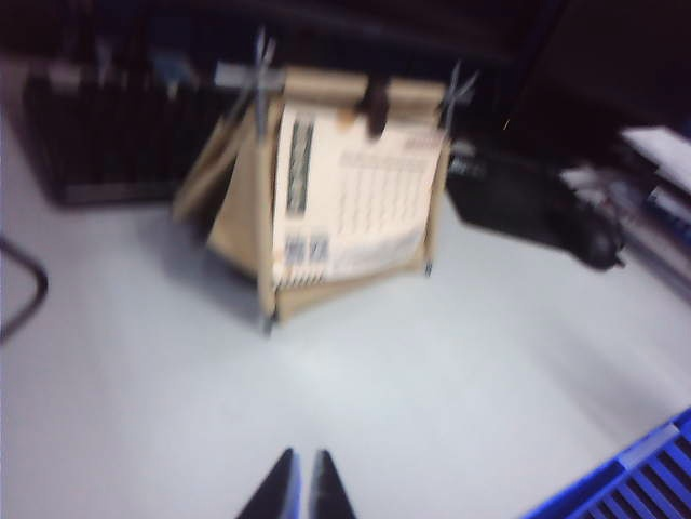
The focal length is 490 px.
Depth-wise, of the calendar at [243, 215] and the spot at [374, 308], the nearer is the calendar at [243, 215].
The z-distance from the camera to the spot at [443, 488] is 0.288 metres.
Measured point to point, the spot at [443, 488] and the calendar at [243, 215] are 0.204 metres apart.
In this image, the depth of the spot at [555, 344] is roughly 0.448 metres.
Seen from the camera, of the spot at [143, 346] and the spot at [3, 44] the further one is the spot at [3, 44].
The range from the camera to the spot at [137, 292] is 0.320 metres.
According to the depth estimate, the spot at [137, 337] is 0.293 metres from the camera.
